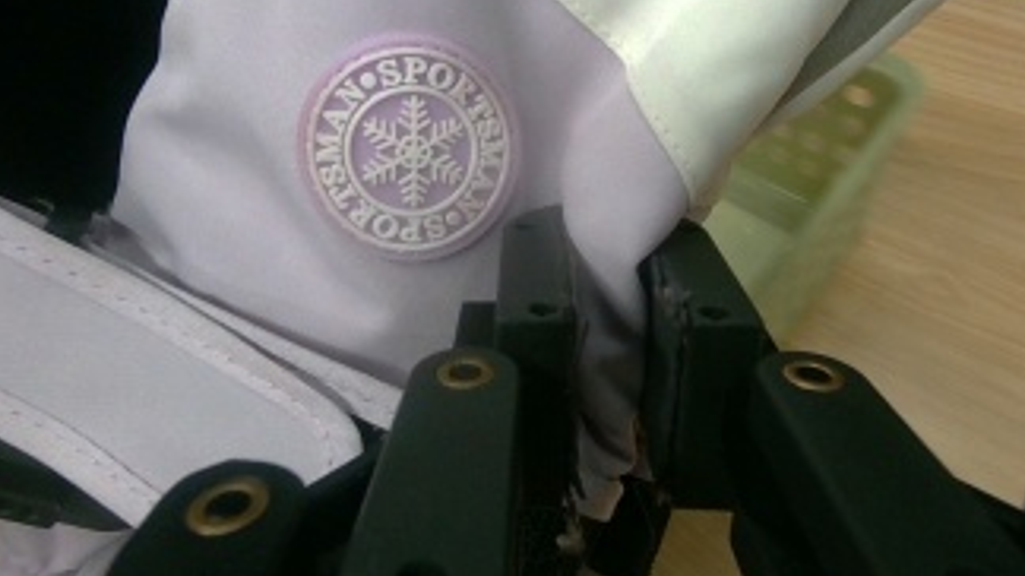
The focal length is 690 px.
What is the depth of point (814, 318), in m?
0.28
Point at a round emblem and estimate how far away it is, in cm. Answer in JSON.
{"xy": [406, 121], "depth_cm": 9.2}
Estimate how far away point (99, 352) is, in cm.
9.1
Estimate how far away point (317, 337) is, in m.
0.10
